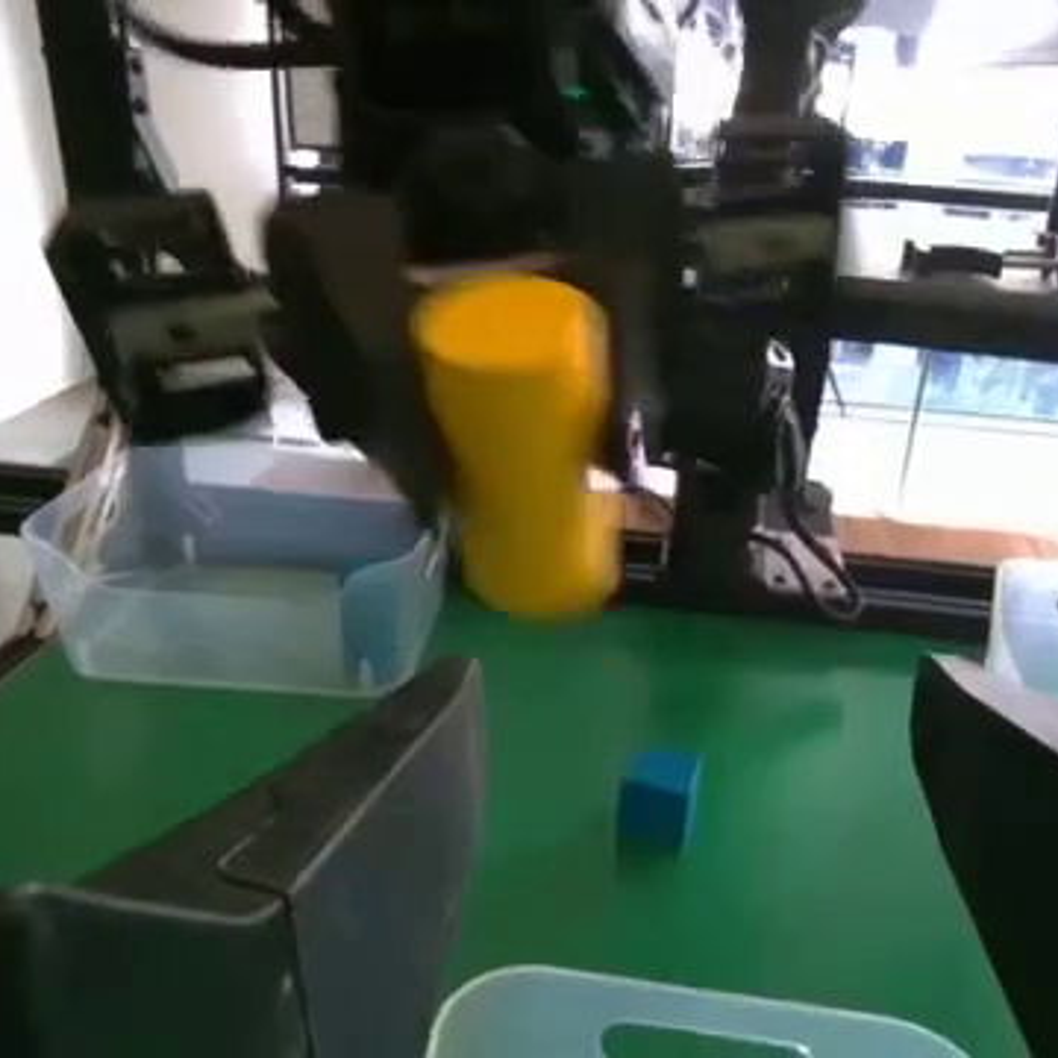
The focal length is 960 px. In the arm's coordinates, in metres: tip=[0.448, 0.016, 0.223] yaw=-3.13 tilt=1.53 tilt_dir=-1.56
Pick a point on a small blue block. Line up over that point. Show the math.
Small blue block: at (662, 800)
Going straight down, the gripper lands: below the picture
Error right in the picture ≈ 0.022 m
Error up in the picture ≈ 0.231 m
Picture right, in the arm's axes = (cos(yaw), sin(yaw)) = (cos(-3.13), sin(-3.13)) = (-1.000, -0.012)
Picture up, in the arm's axes = (-sin(yaw), cos(yaw)) = (0.012, -1.000)
Move = error right × picture right + error up × picture up = 0.022 × (-1.000, -0.012) + 0.231 × (0.012, -1.000) = (-0.019, -0.231) m
New position = tip + move = (0.448, 0.016) + (-0.019, -0.231) = (0.429, -0.215) m
Length of the move = √((-0.019)² + (-0.231)²) = 0.232 m
Lined up to begin with (within 0.02 m)? 0.232 ≥ 0.02, so no
